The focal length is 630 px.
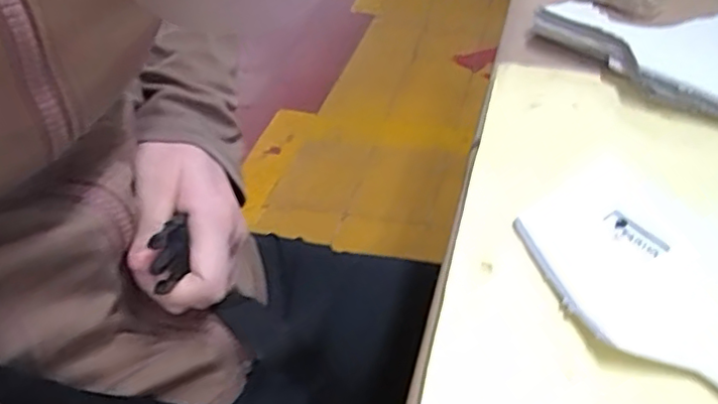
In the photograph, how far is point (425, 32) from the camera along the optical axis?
196.4cm

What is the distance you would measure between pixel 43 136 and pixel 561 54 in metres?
0.327

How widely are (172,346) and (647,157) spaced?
0.920 feet

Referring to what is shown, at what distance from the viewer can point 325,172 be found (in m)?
1.561

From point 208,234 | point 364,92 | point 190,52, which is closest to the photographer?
point 208,234

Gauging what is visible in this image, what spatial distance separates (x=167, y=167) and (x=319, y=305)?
169 millimetres

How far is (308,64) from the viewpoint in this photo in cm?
195.1

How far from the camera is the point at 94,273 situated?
29.9cm

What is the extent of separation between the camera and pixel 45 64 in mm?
225

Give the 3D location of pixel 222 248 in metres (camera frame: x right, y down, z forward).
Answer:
(-0.068, 0.024, 0.329)

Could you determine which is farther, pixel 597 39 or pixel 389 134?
pixel 389 134

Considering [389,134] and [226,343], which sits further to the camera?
[389,134]

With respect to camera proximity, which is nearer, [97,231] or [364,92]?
[97,231]

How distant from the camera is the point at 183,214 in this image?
1.094 feet

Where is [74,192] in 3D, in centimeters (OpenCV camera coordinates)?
(-12.6, -0.3, 30.3)

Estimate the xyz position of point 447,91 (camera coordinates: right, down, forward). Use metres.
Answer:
(0.239, -0.293, 1.700)

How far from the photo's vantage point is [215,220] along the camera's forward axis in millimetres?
332

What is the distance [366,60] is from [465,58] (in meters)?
0.296

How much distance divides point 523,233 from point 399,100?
4.759ft

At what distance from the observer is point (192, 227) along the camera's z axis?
33.0 cm

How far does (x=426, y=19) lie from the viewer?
2.029 meters

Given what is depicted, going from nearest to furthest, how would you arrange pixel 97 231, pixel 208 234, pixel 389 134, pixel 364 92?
1. pixel 97 231
2. pixel 208 234
3. pixel 389 134
4. pixel 364 92
